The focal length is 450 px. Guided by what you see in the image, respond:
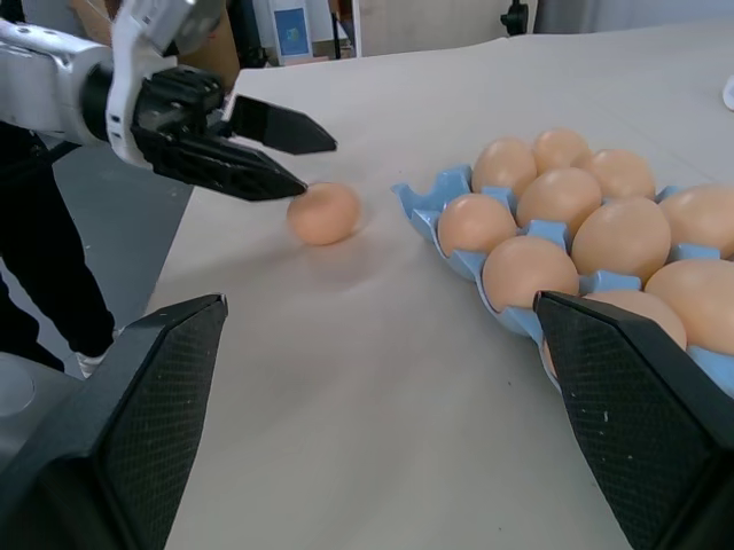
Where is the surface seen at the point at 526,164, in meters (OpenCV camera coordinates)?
(0.107, -0.070, 0.288)

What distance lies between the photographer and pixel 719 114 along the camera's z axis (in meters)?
0.43

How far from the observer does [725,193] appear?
0.23 meters

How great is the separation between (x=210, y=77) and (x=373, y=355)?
19.5cm

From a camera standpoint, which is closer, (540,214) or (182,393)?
(182,393)

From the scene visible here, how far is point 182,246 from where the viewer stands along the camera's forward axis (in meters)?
0.32

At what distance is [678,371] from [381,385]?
0.517 feet

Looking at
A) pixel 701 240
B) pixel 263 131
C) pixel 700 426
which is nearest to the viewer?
pixel 700 426

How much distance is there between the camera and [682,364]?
0.216 feet

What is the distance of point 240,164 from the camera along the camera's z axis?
240 mm

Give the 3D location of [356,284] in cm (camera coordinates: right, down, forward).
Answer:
(-0.2, 0.6, 27.3)

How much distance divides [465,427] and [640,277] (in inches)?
4.33

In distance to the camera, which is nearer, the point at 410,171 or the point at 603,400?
the point at 603,400

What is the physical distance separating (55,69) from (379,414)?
0.849 feet

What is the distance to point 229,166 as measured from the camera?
240 millimetres

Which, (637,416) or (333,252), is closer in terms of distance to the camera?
(637,416)

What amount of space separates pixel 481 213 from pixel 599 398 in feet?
0.56

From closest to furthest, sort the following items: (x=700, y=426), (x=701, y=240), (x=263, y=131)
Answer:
(x=700, y=426), (x=701, y=240), (x=263, y=131)

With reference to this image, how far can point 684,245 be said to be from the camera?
8.51 inches

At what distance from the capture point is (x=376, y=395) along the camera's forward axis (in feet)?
0.69

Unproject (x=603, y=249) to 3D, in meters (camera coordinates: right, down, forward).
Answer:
(0.119, -0.012, 0.218)

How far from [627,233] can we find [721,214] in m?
0.05

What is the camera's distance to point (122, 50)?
0.24 meters
